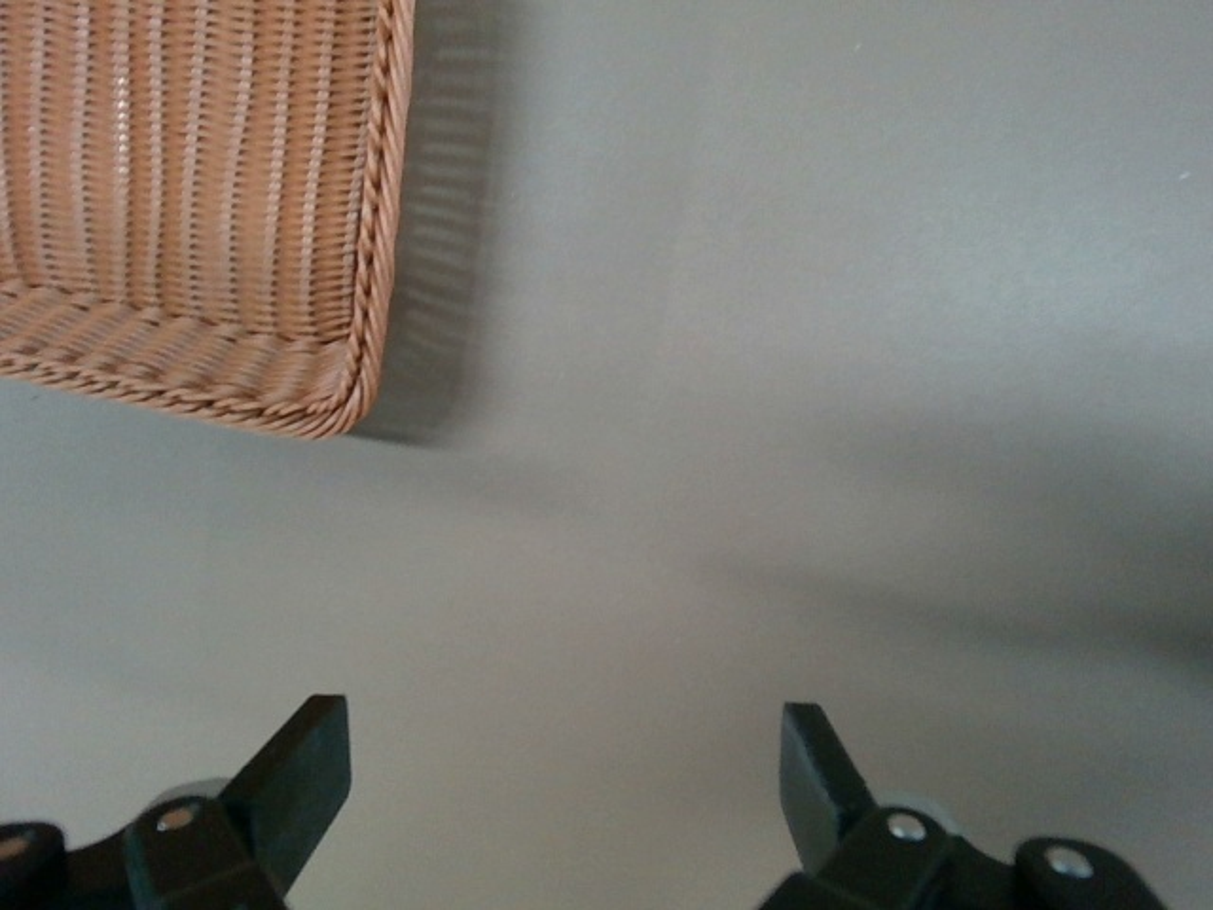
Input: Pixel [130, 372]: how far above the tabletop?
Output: 5.6 centimeters
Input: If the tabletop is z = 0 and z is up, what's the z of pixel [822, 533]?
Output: 0.0 centimeters
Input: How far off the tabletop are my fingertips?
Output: 22.9 centimeters
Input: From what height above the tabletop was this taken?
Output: 37.3 centimeters
